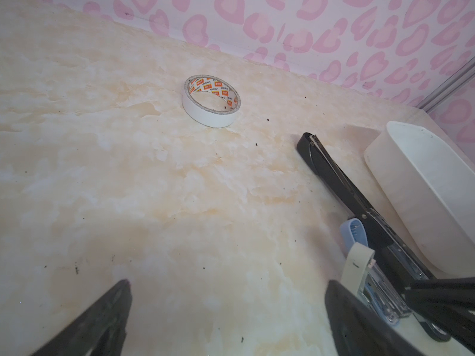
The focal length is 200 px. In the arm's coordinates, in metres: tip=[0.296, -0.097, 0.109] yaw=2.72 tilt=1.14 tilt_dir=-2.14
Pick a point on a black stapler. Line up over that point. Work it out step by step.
Black stapler: pixel (350, 190)
Going straight down, the gripper lands at: (188, 314)
Error right in the picture ≈ 0.210 m
Error up in the picture ≈ 0.139 m
Picture right, in the arm's axes = (cos(yaw), sin(yaw)) = (cos(2.72), sin(2.72)) = (-0.912, 0.409)
Picture up, in the arm's axes = (-sin(yaw), cos(yaw)) = (-0.409, -0.912)
Move = error right * picture right + error up * picture up = 0.210 * (-0.912, 0.409) + 0.139 * (-0.409, -0.912) = (-0.248, -0.041) m
New position = tip + move = (0.296, -0.097) + (-0.248, -0.041) = (0.048, -0.138) m
Length of the move = sqrt((-0.248)^2 + (-0.041)^2) = 0.251 m
Lined up already (within 0.02 m)? 0.251 >= 0.02, so no
